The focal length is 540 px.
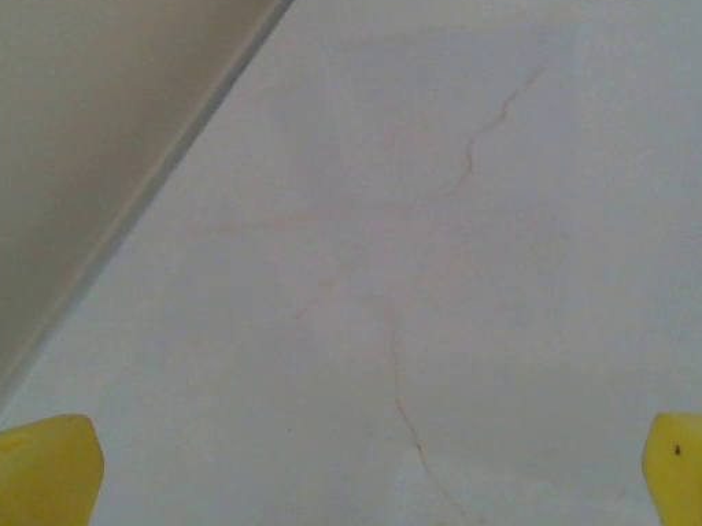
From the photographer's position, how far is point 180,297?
26.6 centimetres

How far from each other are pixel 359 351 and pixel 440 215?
7.5 centimetres

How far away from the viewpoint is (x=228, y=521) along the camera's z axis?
193 millimetres

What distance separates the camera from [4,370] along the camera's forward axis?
324 millimetres

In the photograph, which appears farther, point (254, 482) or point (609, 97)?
point (609, 97)

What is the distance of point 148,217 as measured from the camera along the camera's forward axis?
31.2 centimetres

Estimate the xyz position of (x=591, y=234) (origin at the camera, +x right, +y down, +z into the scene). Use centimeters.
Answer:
(10.0, -1.2, 22.0)

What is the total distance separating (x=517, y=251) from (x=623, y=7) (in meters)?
0.189

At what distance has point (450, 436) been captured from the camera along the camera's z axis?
7.40 inches

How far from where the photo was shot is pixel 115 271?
0.291m

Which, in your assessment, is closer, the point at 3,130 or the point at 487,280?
the point at 487,280

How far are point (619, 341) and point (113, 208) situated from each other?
33.5 cm

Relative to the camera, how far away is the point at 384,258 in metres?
0.244

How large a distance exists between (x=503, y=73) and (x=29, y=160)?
287 mm

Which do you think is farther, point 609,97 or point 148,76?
point 148,76

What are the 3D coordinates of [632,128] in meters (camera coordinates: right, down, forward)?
(0.133, -0.064, 0.248)

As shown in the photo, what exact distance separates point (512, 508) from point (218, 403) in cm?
11.9

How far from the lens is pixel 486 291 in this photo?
0.716 ft

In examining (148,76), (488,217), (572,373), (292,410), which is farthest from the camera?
(148,76)

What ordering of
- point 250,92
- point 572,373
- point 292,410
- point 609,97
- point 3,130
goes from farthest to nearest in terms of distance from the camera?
1. point 250,92
2. point 3,130
3. point 609,97
4. point 292,410
5. point 572,373

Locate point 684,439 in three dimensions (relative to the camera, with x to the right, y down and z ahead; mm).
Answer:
(55, 29, 88)

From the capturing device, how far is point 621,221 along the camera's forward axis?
219 millimetres
